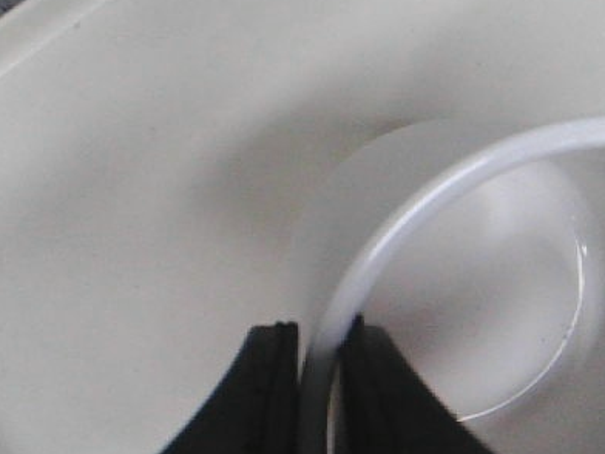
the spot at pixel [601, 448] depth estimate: 174 mm
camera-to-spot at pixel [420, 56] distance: 238 mm
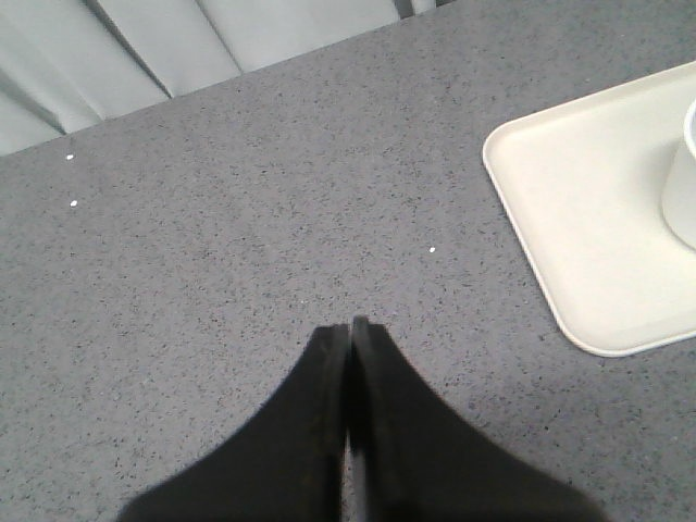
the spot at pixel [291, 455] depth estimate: 68 mm
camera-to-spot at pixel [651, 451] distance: 324 mm
